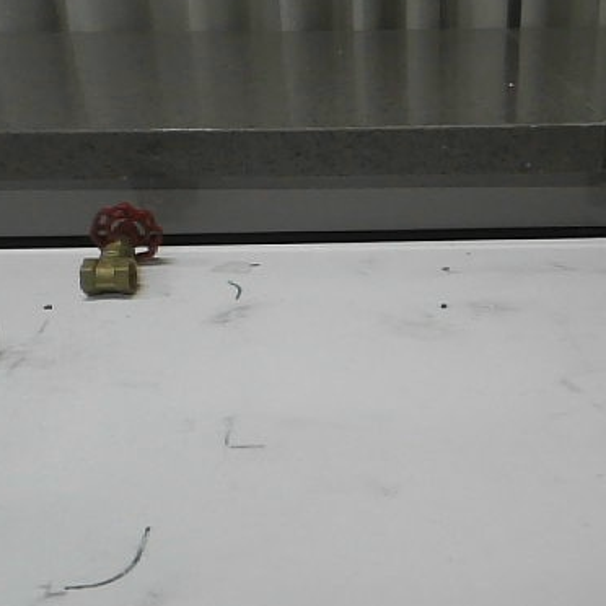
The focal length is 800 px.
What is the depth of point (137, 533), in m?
0.347
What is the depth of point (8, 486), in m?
0.376
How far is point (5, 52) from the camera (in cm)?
122.3
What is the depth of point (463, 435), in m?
0.410
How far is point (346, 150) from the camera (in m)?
0.624
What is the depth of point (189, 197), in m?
0.651
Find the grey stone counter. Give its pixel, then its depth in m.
(36, 132), 0.624 m
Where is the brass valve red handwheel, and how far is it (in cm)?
(126, 235), 60.0 cm
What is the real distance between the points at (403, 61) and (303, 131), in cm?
70.8
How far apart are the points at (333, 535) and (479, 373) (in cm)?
15.5
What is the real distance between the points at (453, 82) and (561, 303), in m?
0.832
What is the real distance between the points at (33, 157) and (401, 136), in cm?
28.8
